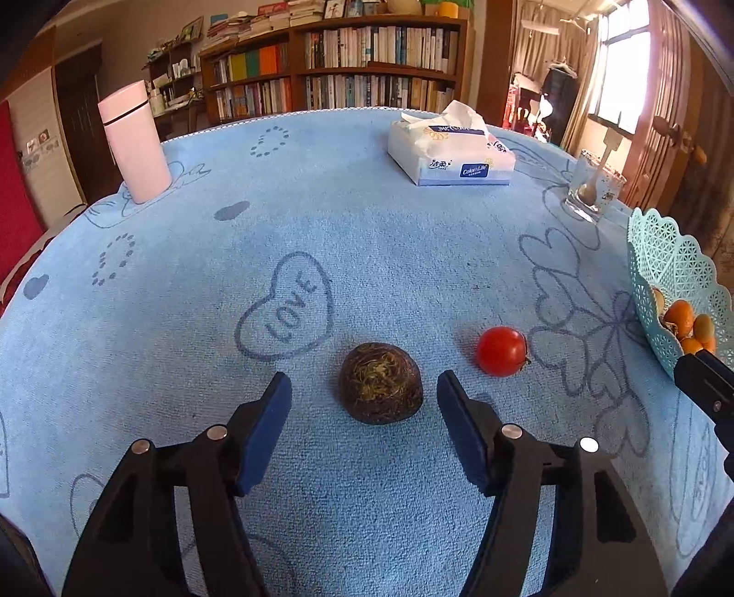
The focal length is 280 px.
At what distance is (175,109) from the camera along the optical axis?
47.90 inches

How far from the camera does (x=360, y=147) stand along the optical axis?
0.313 m

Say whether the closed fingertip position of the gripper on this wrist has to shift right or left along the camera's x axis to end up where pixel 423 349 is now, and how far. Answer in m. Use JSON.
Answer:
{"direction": "right", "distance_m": 0.033}

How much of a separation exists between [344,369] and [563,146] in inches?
192.24

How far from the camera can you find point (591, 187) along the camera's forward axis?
0.772 feet

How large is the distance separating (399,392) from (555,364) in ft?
0.345

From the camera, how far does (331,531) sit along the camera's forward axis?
0.091 m

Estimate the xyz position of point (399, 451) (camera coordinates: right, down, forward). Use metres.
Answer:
(0.016, 0.068, 0.116)

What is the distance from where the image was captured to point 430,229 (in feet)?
0.695

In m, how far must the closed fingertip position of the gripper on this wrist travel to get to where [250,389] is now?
0.058

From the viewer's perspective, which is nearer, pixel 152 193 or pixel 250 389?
pixel 250 389

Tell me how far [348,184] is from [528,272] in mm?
178

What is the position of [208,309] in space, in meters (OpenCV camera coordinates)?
(-0.099, 0.004, 0.161)

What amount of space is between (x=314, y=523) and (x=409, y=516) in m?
0.041

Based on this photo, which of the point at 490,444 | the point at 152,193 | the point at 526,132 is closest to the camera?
the point at 490,444

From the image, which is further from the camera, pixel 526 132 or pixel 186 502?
pixel 526 132

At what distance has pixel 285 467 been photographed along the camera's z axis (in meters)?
0.108

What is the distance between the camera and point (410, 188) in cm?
25.3

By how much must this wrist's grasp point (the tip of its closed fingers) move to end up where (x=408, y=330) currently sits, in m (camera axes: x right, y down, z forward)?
(0.025, -0.019, 0.027)

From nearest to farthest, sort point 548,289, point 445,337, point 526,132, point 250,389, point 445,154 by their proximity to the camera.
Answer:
point 250,389, point 445,337, point 548,289, point 445,154, point 526,132

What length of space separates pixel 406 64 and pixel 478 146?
3.441 feet

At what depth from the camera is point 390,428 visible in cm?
12.3

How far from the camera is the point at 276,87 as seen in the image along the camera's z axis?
117.5 cm

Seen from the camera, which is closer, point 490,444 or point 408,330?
point 490,444

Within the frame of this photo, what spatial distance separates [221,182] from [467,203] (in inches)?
10.34

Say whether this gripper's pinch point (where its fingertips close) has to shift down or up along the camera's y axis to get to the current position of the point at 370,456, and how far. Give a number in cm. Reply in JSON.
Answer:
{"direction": "down", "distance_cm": 3.4}

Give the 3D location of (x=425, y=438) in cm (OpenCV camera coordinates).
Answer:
(2.9, 6.4, 11.9)
